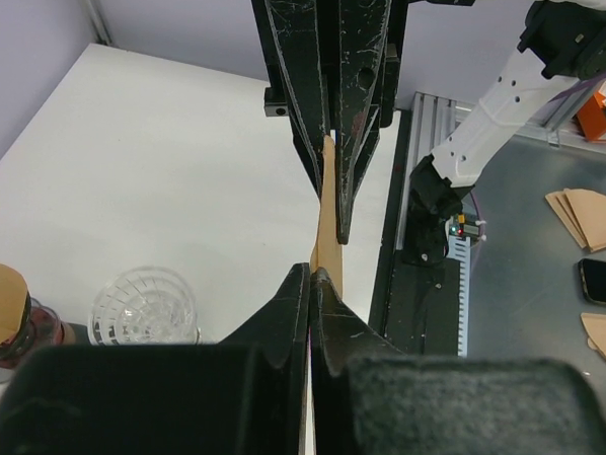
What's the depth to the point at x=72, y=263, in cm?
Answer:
63.8 cm
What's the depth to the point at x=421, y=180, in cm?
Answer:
61.3 cm
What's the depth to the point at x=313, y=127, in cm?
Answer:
18.6 cm
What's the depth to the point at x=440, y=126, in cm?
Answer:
82.5 cm
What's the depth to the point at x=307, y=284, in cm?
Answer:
12.3 cm
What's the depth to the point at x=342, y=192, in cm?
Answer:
19.3 cm
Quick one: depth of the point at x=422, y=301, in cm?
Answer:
63.9 cm
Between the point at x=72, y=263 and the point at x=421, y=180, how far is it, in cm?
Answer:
57.2 cm
